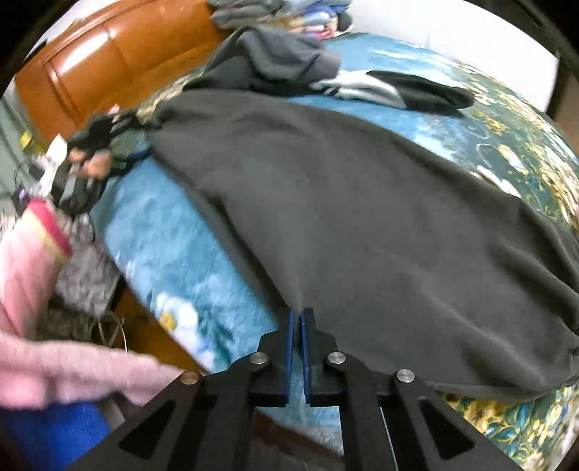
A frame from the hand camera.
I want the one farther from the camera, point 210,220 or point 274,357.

point 210,220

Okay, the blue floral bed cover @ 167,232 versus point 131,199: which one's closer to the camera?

the blue floral bed cover @ 167,232

